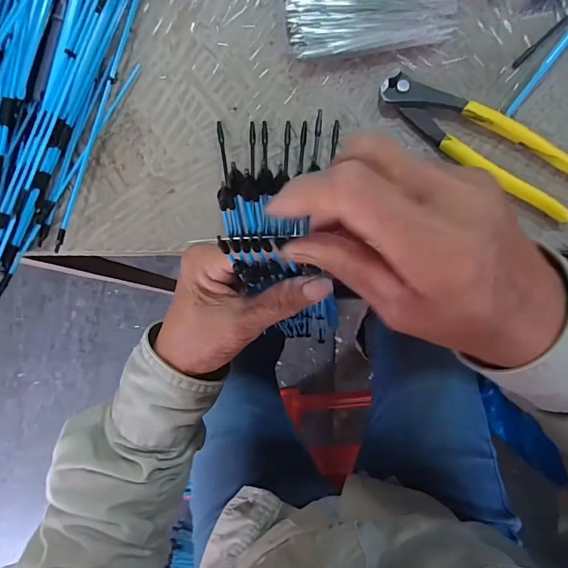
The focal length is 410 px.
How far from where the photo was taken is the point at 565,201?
11.54 inches

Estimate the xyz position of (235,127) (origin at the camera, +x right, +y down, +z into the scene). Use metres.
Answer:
(-0.038, -0.126, 0.335)

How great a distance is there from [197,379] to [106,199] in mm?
180

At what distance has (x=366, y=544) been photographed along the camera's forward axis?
294 millimetres

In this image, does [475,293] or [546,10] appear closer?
[475,293]

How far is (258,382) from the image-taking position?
20.97 inches

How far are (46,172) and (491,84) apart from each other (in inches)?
13.98

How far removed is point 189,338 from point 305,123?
0.194 metres

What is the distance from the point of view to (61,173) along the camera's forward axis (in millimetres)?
341

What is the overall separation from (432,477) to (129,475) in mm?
337

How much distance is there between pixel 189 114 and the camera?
34.3 centimetres

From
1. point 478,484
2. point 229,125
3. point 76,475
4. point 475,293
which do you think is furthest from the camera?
point 478,484

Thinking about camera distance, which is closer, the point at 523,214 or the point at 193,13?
the point at 523,214

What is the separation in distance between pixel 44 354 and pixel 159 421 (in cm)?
104.8

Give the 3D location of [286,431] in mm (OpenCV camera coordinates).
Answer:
(4, 190, 532)

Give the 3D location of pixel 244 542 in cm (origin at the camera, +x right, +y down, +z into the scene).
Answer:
(-4.2, 28.2, 45.2)

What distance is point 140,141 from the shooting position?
1.131ft

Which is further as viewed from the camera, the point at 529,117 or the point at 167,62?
the point at 167,62

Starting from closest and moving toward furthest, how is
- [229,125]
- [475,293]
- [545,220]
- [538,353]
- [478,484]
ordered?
[475,293] → [538,353] → [545,220] → [229,125] → [478,484]

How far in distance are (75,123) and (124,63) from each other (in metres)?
0.066

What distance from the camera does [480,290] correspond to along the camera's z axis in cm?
14.0

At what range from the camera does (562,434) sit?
208mm

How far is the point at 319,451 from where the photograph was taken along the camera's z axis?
0.629 m
